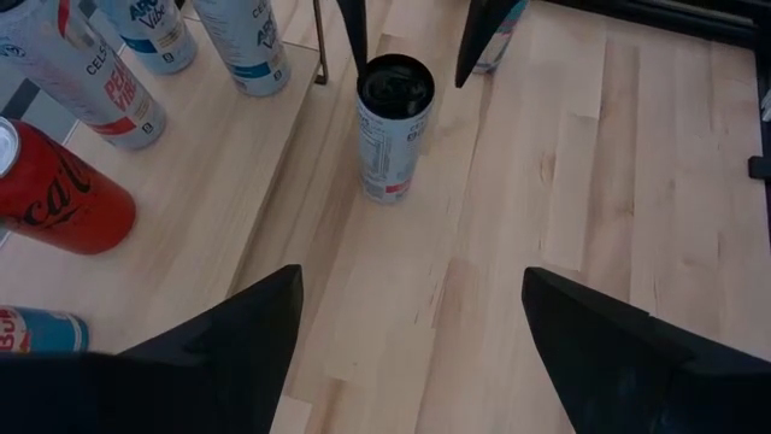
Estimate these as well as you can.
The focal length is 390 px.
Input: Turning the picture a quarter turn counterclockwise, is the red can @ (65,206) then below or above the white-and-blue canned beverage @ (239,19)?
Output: Below
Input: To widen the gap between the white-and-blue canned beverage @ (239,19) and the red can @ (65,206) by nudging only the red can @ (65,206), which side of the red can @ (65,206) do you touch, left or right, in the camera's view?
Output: Right
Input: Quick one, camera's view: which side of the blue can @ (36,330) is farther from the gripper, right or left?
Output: Left
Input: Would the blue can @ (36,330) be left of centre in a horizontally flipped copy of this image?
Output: No
